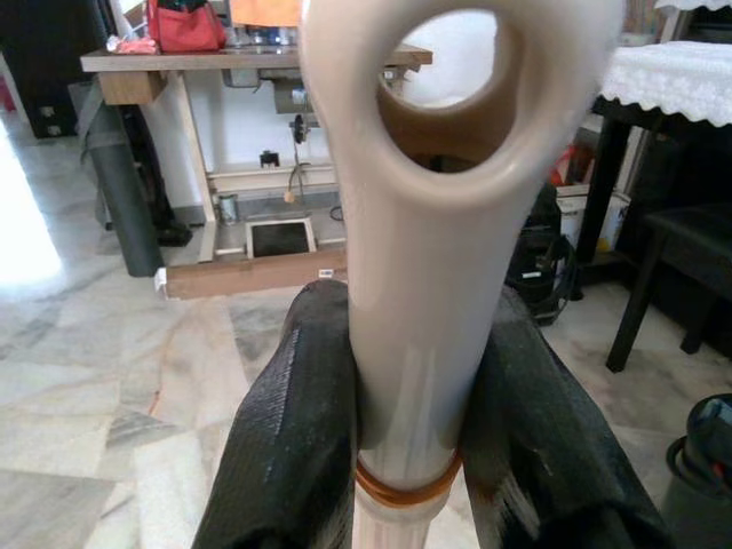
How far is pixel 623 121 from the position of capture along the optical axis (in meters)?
1.114

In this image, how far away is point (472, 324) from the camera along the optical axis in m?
0.063

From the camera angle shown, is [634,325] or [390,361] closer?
[390,361]

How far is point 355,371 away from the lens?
73mm

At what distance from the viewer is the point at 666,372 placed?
1185mm

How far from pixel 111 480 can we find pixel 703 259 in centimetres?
123.9

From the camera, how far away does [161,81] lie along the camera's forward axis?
1.351m

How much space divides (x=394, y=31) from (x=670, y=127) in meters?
1.183

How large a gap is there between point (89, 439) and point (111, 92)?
2.872ft

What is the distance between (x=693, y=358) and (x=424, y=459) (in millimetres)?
1430

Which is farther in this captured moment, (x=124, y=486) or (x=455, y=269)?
(x=124, y=486)

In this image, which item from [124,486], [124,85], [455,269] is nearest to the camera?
[455,269]

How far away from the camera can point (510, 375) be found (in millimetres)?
68

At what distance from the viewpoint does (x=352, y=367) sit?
7.2 cm

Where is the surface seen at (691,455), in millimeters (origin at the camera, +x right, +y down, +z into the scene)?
(503, 287, 734)

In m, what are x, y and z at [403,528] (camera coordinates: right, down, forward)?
(0.007, 0.054, 0.099)

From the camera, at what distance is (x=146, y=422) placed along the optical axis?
105.2 centimetres

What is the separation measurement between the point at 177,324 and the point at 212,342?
0.472 feet

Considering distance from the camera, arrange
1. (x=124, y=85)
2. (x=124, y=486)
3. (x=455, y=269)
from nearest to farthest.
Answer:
(x=455, y=269), (x=124, y=486), (x=124, y=85)

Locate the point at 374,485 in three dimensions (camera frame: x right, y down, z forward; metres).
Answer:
(0.001, 0.040, 0.089)

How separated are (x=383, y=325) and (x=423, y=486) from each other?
0.140ft

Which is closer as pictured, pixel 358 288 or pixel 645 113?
pixel 358 288

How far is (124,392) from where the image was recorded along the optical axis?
1125 mm
